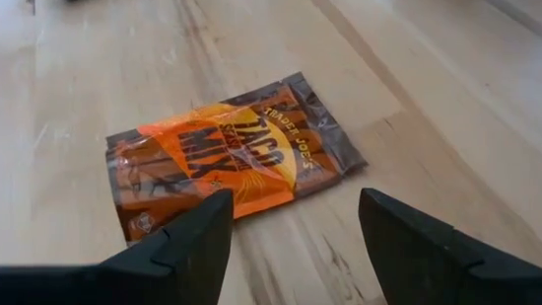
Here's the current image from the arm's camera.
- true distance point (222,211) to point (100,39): 22.9 centimetres
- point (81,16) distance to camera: 26.9 centimetres
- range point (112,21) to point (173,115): 12.4 centimetres
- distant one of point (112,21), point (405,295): point (112,21)
